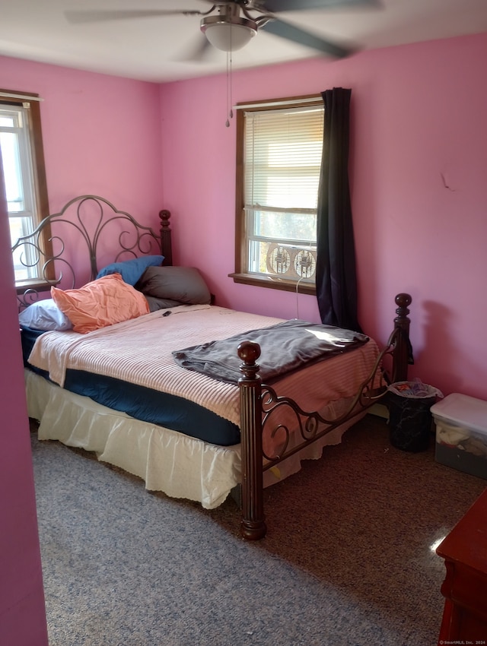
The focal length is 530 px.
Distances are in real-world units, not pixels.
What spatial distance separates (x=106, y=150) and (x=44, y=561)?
3008mm

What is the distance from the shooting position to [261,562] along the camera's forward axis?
2209 millimetres

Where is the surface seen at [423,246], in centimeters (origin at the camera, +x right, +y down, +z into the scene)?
(110, -47, 323)

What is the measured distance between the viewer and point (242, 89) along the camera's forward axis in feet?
12.8

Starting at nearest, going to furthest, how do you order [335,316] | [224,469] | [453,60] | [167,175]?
[224,469] → [453,60] → [335,316] → [167,175]

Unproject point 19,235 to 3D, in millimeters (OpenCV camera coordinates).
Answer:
(-1595, -625, 3770)

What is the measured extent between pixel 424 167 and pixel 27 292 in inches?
109

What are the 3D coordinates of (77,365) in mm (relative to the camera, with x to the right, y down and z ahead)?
(-958, 244, 3066)

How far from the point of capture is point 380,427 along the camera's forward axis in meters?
3.48

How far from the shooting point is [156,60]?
3475mm

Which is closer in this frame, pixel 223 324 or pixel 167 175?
pixel 223 324

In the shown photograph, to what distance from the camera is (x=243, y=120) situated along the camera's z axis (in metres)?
3.95

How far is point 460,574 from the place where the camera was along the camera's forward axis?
43.4 inches

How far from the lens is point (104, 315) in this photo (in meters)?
3.51

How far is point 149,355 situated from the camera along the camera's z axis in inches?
116

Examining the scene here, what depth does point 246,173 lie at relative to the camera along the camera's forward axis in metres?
4.04

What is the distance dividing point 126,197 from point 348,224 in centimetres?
190

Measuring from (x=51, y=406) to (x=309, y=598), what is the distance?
2010 millimetres

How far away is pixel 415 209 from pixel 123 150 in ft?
7.68

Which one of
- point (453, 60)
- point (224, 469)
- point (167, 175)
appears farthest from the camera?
point (167, 175)

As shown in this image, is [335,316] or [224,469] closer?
[224,469]

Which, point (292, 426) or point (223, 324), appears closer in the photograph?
point (292, 426)

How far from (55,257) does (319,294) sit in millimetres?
1940
